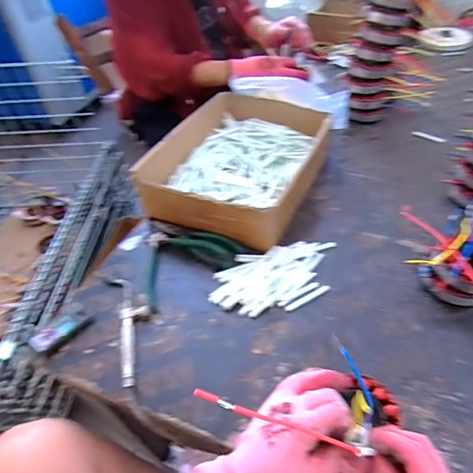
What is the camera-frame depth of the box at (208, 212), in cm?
66.2
